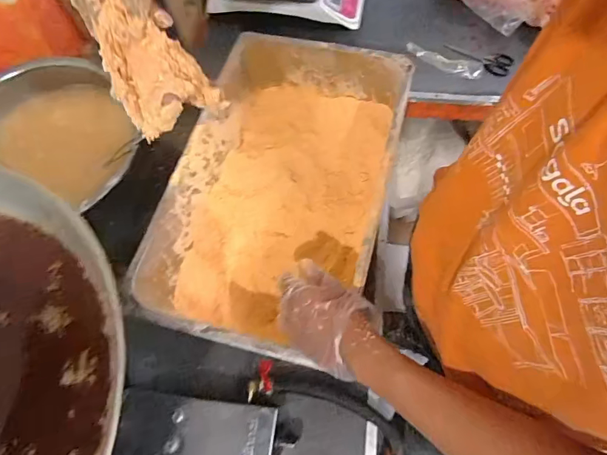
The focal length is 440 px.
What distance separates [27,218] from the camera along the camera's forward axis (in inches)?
22.10

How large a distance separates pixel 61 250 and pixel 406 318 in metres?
1.121

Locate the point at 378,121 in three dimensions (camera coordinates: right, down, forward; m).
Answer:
(0.147, -0.209, 0.833)

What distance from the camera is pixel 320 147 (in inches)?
33.19

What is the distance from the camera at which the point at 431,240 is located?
0.508 metres

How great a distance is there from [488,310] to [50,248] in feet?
1.669

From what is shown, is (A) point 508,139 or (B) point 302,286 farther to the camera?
(B) point 302,286

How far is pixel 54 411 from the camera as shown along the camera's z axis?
48.1cm

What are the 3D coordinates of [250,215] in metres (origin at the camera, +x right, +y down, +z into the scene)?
(-0.091, -0.022, 0.779)

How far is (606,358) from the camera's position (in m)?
0.269

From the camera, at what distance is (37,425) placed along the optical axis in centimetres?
47.6

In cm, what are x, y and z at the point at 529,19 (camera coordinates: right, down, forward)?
(48.5, -44.6, 87.6)

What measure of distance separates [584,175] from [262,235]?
22.45 inches

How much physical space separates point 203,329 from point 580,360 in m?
0.442

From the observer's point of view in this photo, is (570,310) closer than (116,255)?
Yes

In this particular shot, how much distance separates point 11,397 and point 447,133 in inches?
44.46

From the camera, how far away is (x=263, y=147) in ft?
2.802

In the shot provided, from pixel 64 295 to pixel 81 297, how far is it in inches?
0.77

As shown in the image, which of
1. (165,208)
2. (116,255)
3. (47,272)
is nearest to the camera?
(47,272)

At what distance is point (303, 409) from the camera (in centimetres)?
68.8

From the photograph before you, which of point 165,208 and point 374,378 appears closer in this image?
point 374,378

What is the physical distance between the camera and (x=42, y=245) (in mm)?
560

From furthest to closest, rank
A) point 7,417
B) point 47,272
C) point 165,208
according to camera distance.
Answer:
point 165,208
point 47,272
point 7,417
